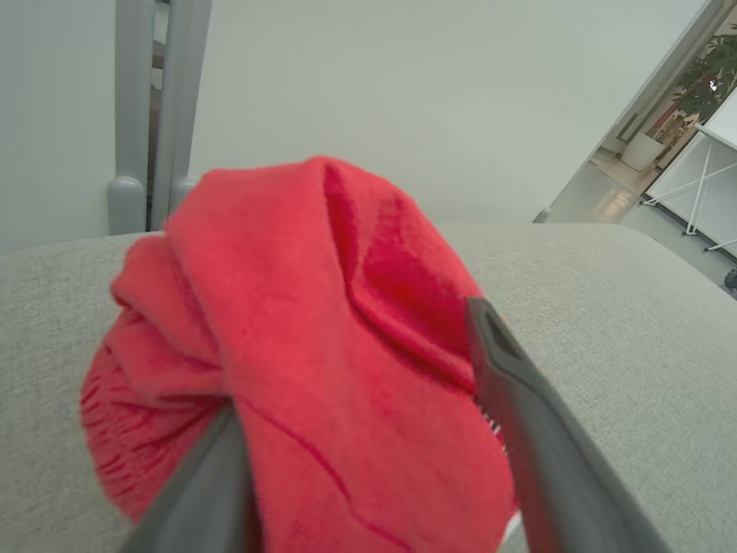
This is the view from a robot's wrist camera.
Camera-to-spot at (586, 332) range (mm)? Digits only. Answer: 320
Depth check: which is nearer the camera, the spot at (666, 195) or the spot at (671, 487)? Answer: spot at (671, 487)
How far off is the spot at (671, 487) from the spot at (326, 112) (mm)? Digits only. Answer: 524
